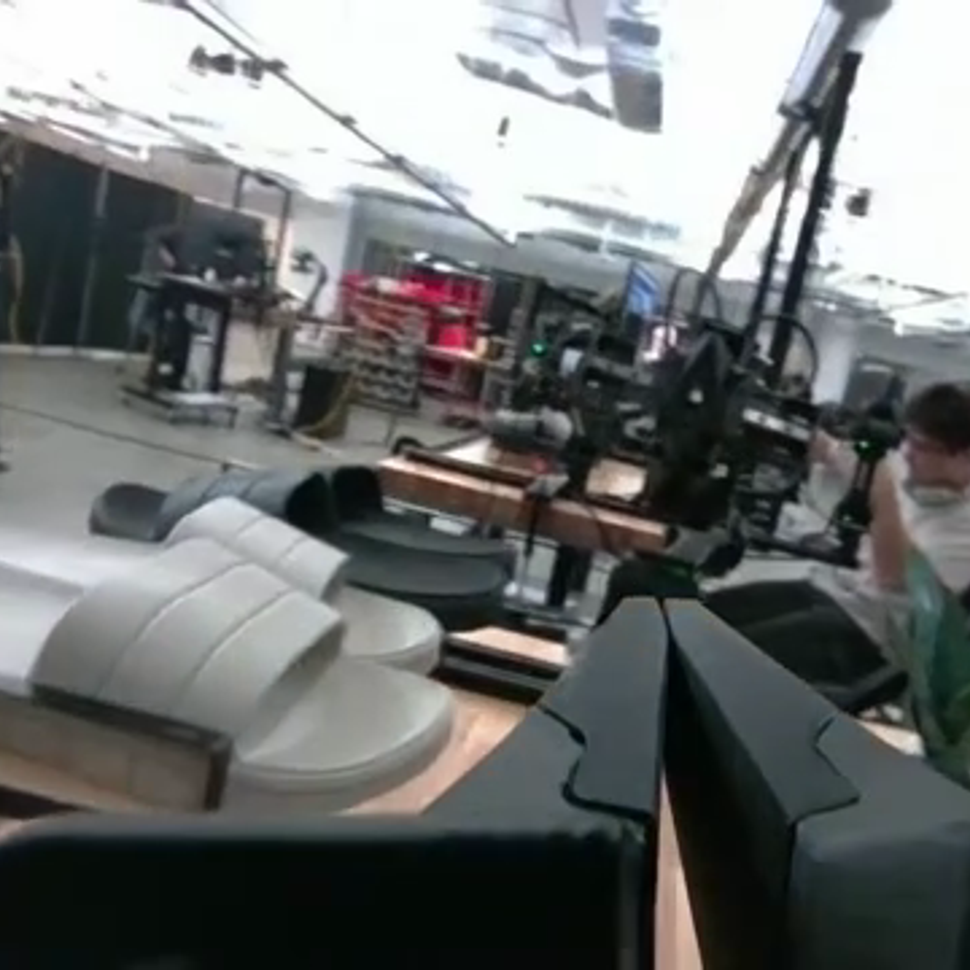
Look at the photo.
**Question:** distance from camera to the wide strap located at column 179, row 642, in mm? Return JSON.
**Answer:** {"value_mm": 299}

**Question:** How wide is the wide strap located at column 179, row 642 from the gripper's point of view, in mm? Return JSON.
**Answer:** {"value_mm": 94}

